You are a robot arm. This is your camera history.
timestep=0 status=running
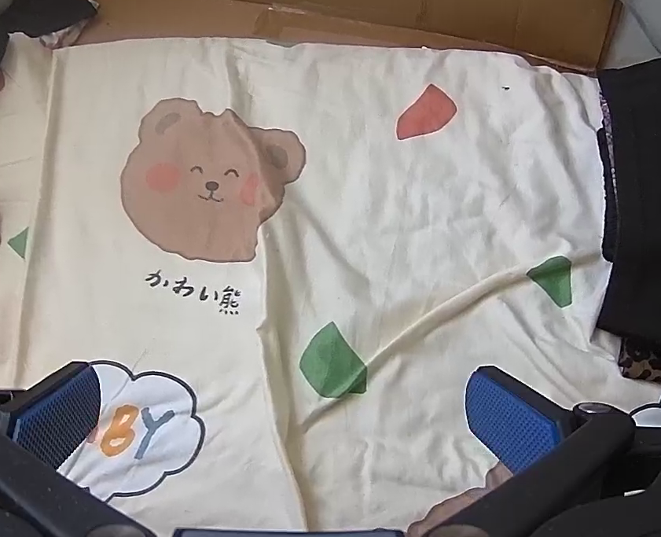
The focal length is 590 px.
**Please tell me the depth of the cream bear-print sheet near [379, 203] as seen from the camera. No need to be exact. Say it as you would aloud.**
fifty-six centimetres

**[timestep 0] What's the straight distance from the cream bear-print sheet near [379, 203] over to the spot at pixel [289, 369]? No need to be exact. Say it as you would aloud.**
eighteen centimetres

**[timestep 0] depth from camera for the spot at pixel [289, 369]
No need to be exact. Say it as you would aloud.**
forty-eight centimetres

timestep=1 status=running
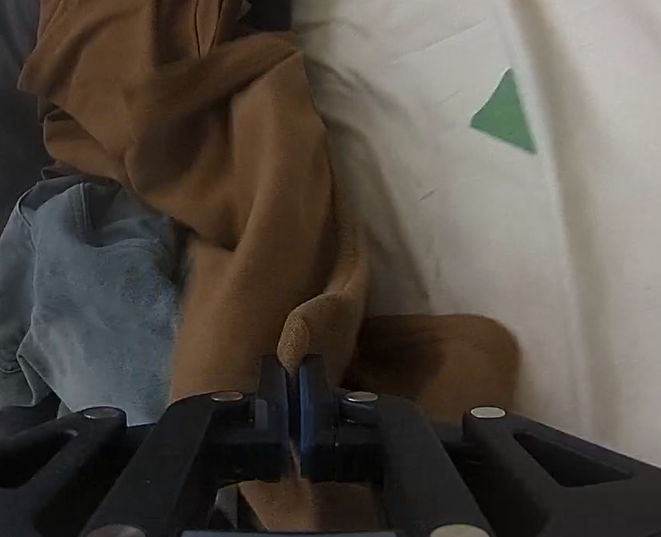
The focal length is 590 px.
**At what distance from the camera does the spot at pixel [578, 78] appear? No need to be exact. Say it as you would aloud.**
twenty-one centimetres

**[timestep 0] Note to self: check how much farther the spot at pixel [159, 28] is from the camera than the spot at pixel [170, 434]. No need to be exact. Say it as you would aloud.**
twenty-six centimetres

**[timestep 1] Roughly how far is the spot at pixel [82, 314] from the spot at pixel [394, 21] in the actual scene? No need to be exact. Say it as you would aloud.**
twenty-five centimetres

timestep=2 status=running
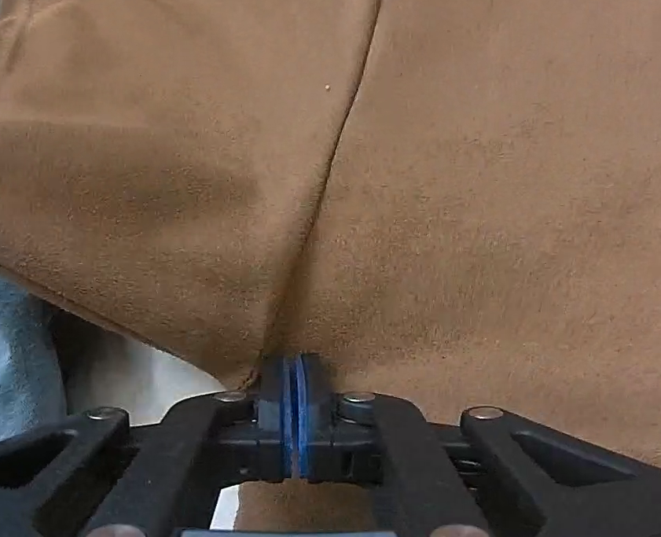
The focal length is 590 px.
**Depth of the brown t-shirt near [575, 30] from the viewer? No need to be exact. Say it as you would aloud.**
fifteen centimetres

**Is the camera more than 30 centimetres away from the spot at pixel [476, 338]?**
nope

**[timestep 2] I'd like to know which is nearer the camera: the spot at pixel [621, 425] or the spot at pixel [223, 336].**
the spot at pixel [621, 425]

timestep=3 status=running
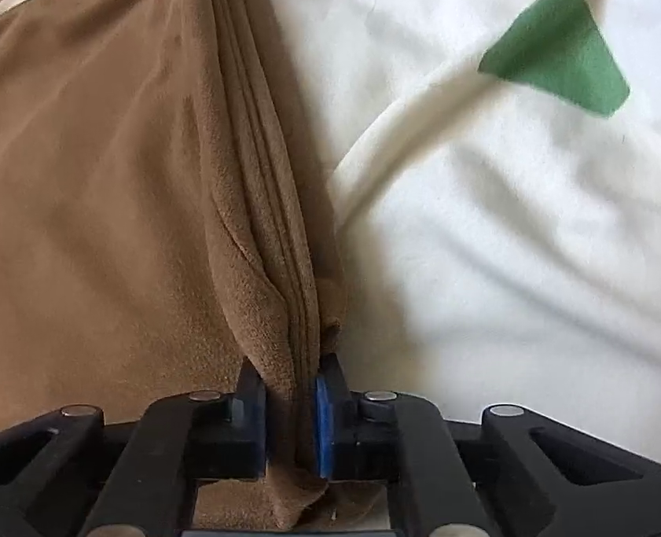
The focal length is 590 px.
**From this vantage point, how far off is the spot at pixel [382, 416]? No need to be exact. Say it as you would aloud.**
ten centimetres

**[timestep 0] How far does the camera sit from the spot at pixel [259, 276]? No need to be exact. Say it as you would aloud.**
fifty-three centimetres

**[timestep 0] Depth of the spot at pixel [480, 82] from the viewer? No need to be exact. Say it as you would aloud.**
sixty centimetres

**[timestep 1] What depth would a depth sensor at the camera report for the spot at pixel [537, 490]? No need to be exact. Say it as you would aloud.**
seven centimetres

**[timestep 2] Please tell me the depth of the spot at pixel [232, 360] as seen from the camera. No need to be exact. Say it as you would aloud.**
sixteen centimetres

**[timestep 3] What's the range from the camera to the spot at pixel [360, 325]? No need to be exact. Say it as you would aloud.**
seventeen centimetres

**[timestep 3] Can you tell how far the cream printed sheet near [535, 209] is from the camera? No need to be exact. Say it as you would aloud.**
sixteen centimetres

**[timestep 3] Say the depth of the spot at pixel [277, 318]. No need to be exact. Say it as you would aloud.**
fourteen centimetres

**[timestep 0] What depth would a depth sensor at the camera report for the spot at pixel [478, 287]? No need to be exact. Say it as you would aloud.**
fifty centimetres

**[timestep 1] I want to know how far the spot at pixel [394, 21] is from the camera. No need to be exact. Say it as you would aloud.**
twenty-nine centimetres

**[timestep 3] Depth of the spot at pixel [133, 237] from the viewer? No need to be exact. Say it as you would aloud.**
seventeen centimetres

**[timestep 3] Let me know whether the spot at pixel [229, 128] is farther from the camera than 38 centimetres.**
nope

